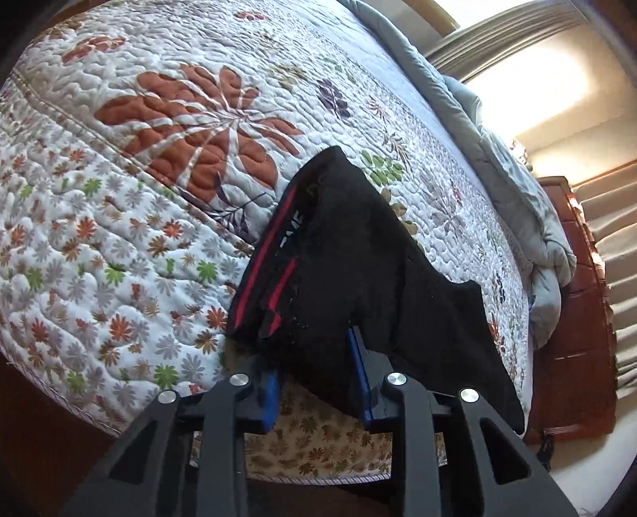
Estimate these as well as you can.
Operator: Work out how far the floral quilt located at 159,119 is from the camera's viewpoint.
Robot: 12.9 centimeters
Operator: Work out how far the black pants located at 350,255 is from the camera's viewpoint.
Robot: 18.0 centimeters
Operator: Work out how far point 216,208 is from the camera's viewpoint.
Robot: 15.2 centimeters
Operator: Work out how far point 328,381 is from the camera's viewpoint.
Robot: 13.2 centimeters
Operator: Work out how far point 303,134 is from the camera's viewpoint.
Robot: 21.7 centimeters
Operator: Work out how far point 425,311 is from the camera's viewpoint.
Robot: 23.9 centimeters
